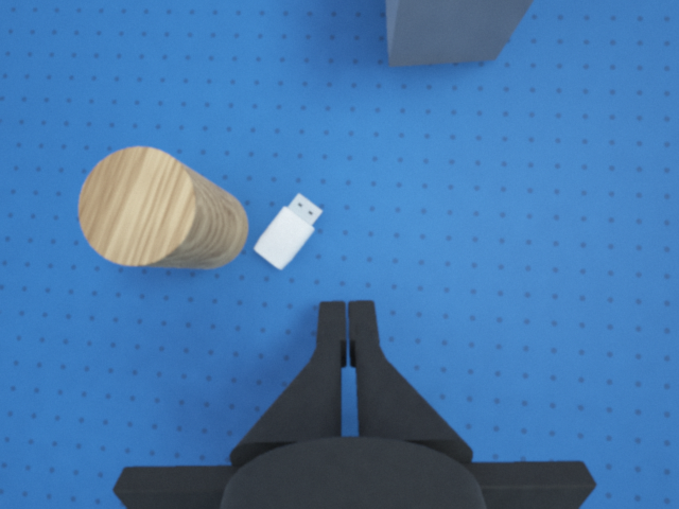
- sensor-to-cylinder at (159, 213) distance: 4.3 in.
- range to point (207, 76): 6.6 in.
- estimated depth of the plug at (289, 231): 6.0 in.
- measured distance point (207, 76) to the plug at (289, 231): 3.6 in.
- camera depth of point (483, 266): 6.1 in.
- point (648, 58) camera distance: 6.1 in.
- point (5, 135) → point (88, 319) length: 4.2 in.
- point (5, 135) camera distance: 6.7 in.
